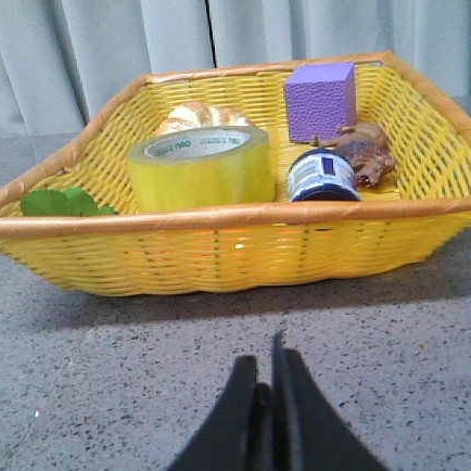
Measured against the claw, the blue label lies right.
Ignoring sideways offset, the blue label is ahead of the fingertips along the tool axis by 21 cm.
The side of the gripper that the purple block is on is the right.
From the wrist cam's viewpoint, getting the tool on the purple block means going up.
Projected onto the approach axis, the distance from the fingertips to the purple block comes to 43 cm.
